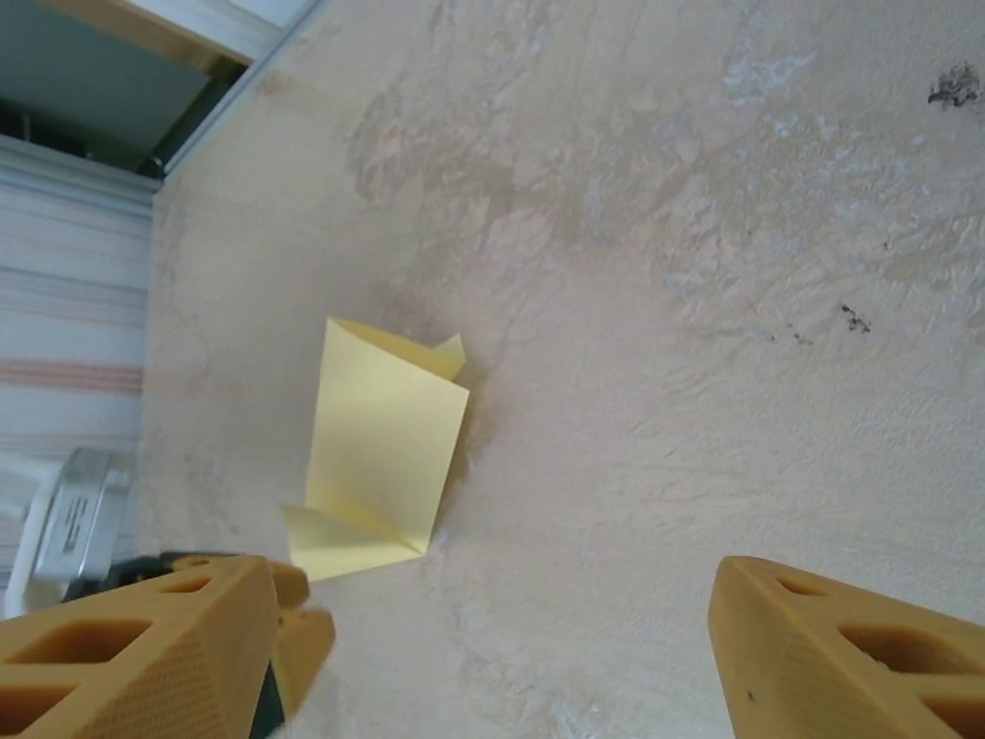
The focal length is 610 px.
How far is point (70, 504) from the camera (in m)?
0.220
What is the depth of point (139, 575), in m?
0.267
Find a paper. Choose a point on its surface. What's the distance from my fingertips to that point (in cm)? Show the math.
Where the fingertips would meet: pixel (493, 584), depth ≈ 9.4 cm
Paper: pixel (391, 407), depth ≈ 32.2 cm
Ahead = object depth − fingertip depth = 32.2 − 9.4 = 22.8 cm
Right of the fingertips ≈ -5.2 cm
Down from the fingertips ≈ -1.2 cm
Straight-line distance = √(ahead² + right² + down²) = √(22.8² + (-5.2)² + (-1.2)²) = 23.4 cm
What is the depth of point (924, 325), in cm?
17.8
